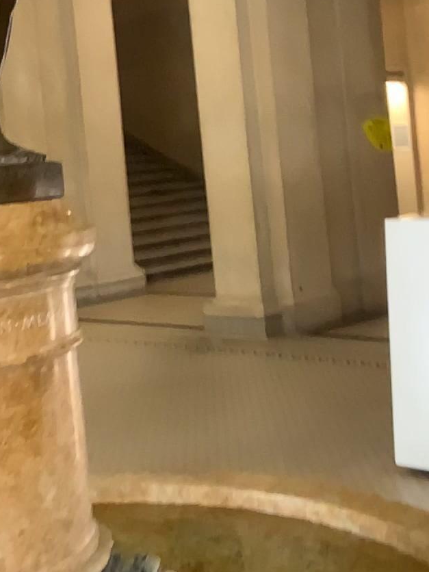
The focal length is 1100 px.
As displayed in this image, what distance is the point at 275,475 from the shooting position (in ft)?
8.55

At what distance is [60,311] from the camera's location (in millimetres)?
1630

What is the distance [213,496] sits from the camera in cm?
251

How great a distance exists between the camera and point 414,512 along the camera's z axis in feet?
7.49

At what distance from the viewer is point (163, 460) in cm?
493

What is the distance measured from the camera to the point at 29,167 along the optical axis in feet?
5.15
